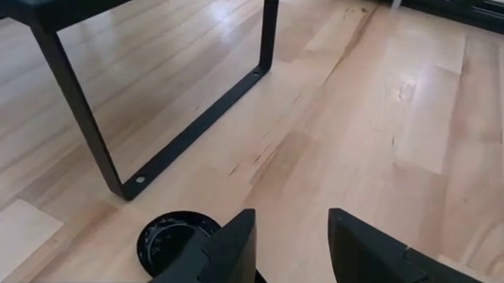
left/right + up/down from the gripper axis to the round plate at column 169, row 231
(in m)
left: 0.072, down: 0.050
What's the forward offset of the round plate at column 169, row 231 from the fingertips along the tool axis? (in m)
0.079
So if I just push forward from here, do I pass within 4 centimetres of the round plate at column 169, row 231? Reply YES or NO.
NO
